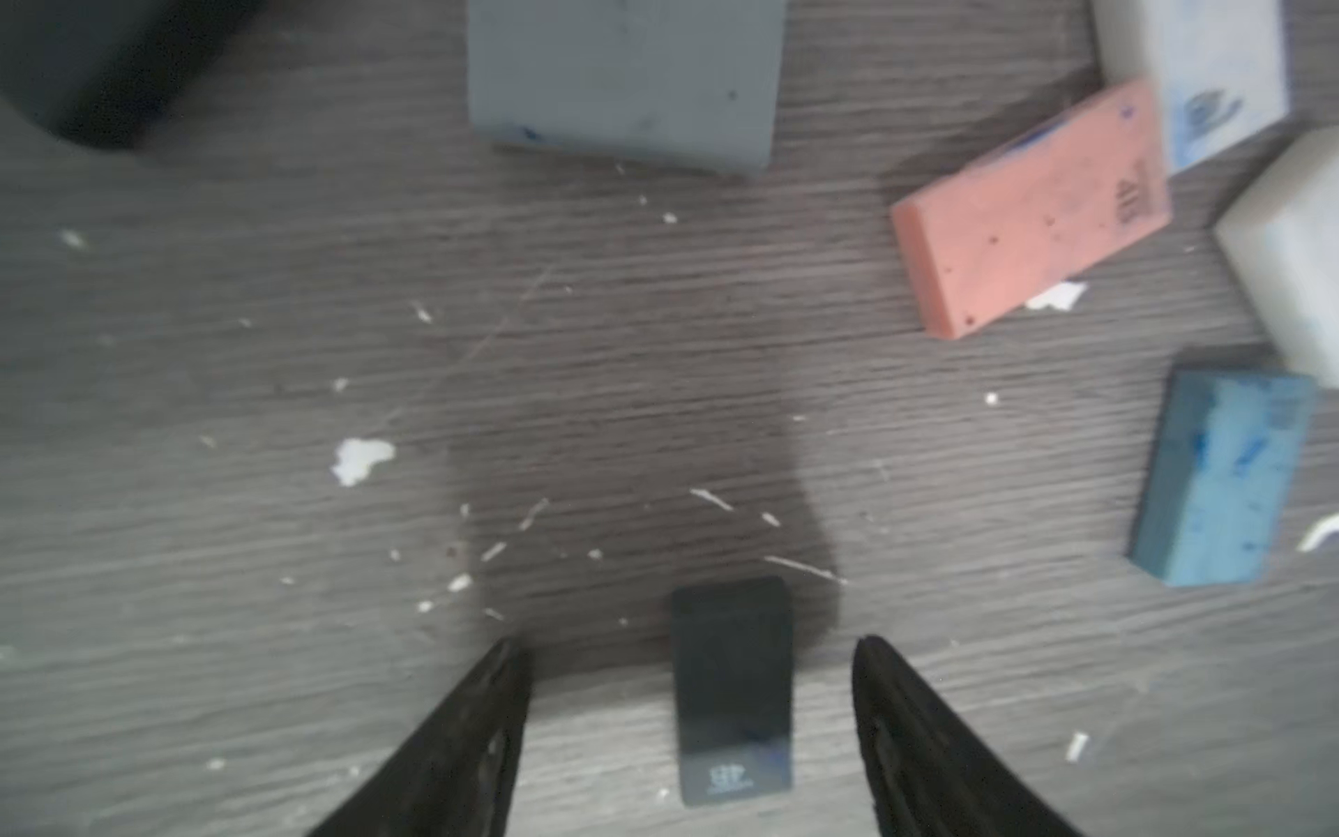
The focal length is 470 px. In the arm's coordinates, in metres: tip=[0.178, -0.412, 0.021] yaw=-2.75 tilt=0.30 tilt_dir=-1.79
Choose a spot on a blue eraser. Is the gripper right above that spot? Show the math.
Blue eraser: pixel (1234, 416)
Spot straight below the gripper: (682, 667)
Gap right in the picture ≈ 0.112 m
Gap up in the picture ≈ 0.047 m
Picture right, in the arm's axes = (cos(yaw), sin(yaw)) = (cos(-2.75), sin(-2.75)) = (-0.924, -0.382)
Picture up, in the arm's axes = (-sin(yaw), cos(yaw)) = (0.382, -0.924)
Move = gap right × picture right + gap up × picture up = 0.112 × (-0.924, -0.382) + 0.047 × (0.382, -0.924) = (-0.086, -0.086) m
New position = tip + move = (0.178, -0.412) + (-0.086, -0.086) = (0.092, -0.498) m
Distance to move = √((-0.086)² + (-0.086)²) = 0.122 m
Lined up (within 0.02 m)? 0.122 ≥ 0.02, so no
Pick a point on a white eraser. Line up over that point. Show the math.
White eraser: pixel (1211, 47)
Spot straight below the gripper: (682, 667)
Gap right in the picture ≈ 0.090 m
Gap up in the picture ≈ 0.108 m
Picture right, in the arm's axes = (cos(yaw), sin(yaw)) = (cos(-2.75), sin(-2.75)) = (-0.924, -0.382)
Picture up, in the arm's axes = (-sin(yaw), cos(yaw)) = (0.382, -0.924)
Move = gap right × picture right + gap up × picture up = 0.090 × (-0.924, -0.382) + 0.108 × (0.382, -0.924) = (-0.042, -0.134) m
New position = tip + move = (0.178, -0.412) + (-0.042, -0.134) = (0.136, -0.546) m
Distance to move = √((-0.042)² + (-0.134)²) = 0.140 m
Lined up to begin with (within 0.02 m)? 0.140 ≥ 0.02, so no
